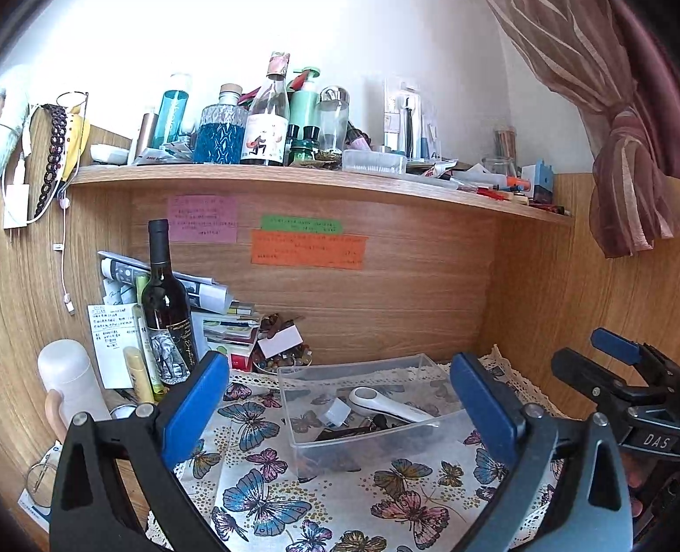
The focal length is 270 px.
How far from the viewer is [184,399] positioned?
72mm

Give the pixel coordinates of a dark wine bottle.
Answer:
(167, 310)

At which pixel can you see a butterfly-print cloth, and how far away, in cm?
(270, 498), 21.5 cm

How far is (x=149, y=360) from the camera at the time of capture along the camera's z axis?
0.318 m

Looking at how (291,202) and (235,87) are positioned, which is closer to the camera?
(235,87)

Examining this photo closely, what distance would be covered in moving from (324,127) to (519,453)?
39.7 cm

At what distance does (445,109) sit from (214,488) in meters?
0.744

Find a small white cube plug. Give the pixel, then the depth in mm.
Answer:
(336, 413), 337 mm

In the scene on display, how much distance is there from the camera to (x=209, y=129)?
0.821 ft

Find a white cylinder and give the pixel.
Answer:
[70,384]

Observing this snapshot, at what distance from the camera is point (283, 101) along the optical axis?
0.271 m

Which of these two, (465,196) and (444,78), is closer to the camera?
(465,196)

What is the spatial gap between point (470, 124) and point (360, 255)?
15.45 inches

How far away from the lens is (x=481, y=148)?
496mm

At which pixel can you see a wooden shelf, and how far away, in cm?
(322, 180), 25.3 cm

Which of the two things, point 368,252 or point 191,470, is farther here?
point 368,252

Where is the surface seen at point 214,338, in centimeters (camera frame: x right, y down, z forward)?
(-18.6, 9.3, 36.3)

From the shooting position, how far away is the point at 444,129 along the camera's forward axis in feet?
1.558

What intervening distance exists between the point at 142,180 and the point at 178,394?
0.270m

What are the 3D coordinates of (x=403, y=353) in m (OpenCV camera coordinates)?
(0.140, 0.171, 0.567)

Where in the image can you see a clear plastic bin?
(371, 437)

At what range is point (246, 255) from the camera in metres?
0.465

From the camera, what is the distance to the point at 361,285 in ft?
1.688
